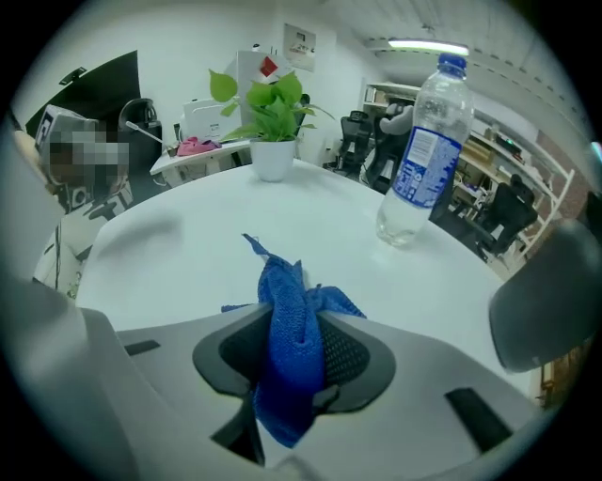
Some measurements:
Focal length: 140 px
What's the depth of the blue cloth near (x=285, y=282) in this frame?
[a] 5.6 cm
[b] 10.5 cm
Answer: [b] 10.5 cm
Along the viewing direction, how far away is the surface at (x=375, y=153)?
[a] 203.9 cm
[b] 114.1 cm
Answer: [b] 114.1 cm
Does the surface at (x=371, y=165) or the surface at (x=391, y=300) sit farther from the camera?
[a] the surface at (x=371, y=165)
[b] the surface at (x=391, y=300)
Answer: [a] the surface at (x=371, y=165)
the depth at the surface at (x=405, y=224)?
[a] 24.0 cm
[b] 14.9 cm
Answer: [b] 14.9 cm
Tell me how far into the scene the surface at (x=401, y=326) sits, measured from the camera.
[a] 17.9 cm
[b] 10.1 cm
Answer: [b] 10.1 cm
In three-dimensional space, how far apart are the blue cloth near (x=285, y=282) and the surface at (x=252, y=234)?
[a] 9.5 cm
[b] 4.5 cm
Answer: [a] 9.5 cm
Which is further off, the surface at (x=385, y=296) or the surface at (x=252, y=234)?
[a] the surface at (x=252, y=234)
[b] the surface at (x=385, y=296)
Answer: [a] the surface at (x=252, y=234)
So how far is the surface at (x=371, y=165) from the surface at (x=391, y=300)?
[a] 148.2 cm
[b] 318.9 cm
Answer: [a] 148.2 cm
